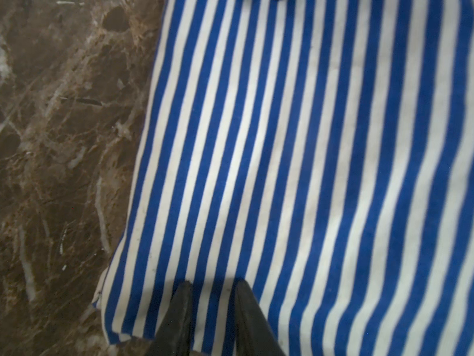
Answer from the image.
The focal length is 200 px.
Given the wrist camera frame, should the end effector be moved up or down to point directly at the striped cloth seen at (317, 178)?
Up
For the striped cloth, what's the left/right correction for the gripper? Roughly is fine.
Right 2 inches
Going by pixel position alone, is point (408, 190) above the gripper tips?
Yes
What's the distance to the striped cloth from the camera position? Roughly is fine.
4 inches
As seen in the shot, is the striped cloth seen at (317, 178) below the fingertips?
No
